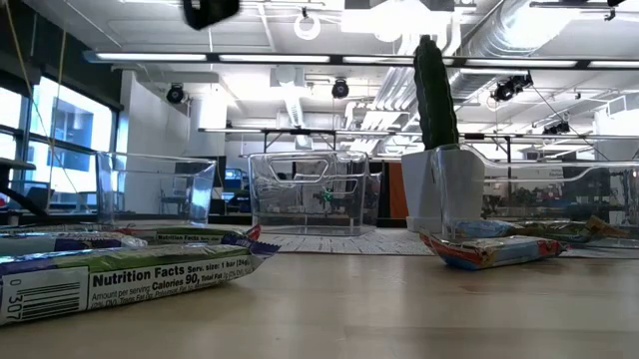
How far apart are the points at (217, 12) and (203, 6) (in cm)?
1.6
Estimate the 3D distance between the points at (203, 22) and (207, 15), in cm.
1.2
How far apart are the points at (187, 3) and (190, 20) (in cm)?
1.5
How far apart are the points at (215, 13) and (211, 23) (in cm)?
0.9
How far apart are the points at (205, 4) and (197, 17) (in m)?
0.027
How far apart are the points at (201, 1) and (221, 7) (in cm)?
1.7
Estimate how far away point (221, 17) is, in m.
0.298
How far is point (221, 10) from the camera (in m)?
0.296
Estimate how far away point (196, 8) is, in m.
0.274
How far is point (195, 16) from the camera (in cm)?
27.7
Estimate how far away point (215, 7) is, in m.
0.293
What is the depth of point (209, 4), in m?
0.295
